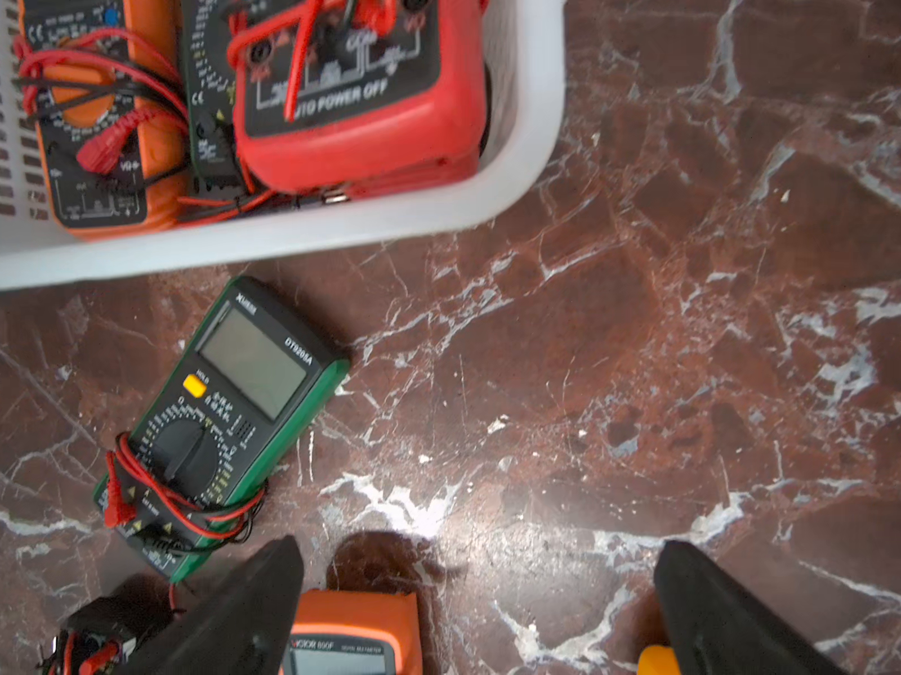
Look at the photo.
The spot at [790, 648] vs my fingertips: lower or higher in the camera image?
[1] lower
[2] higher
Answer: [1]
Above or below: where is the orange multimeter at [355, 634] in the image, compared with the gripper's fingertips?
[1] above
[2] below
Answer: [2]
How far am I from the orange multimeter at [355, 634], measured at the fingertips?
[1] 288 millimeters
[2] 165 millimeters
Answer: [2]
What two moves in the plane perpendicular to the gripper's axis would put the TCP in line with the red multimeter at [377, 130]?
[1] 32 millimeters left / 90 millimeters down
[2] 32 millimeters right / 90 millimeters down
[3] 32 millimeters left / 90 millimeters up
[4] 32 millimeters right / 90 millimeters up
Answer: [3]
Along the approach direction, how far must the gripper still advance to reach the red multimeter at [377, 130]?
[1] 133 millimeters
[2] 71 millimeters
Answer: [2]
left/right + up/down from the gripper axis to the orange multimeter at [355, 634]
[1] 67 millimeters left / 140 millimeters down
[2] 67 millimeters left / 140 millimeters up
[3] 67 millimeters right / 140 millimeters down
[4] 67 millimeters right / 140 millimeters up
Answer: [1]
